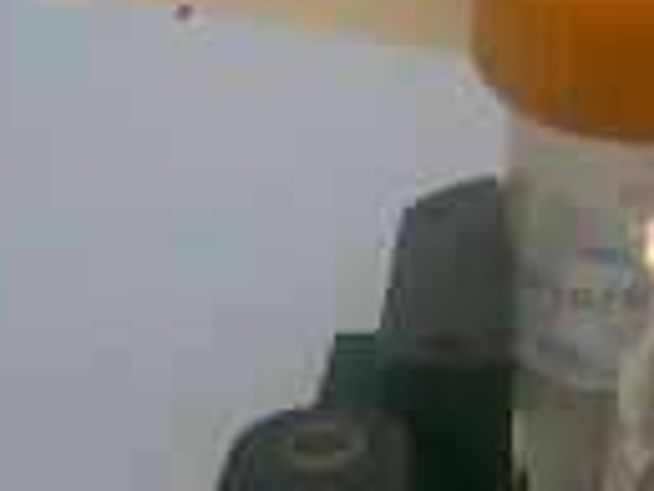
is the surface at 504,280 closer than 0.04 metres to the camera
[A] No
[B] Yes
[A]
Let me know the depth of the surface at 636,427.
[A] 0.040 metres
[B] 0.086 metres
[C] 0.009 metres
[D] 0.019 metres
[B]
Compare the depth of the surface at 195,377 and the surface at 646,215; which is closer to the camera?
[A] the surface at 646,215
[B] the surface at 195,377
[A]
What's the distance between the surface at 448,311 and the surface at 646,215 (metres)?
0.017 metres
